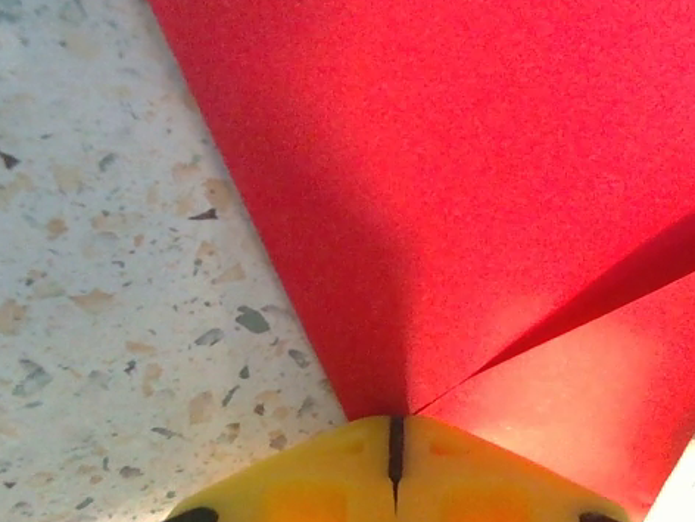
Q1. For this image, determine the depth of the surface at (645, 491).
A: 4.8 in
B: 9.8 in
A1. A

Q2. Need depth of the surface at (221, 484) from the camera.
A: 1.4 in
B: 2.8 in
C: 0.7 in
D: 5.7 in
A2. B

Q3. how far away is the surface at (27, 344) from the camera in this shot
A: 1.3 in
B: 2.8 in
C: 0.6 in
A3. B

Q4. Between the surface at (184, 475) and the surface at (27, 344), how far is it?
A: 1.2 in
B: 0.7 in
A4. A

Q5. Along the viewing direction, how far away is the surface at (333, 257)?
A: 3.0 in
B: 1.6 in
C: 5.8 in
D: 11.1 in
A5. A

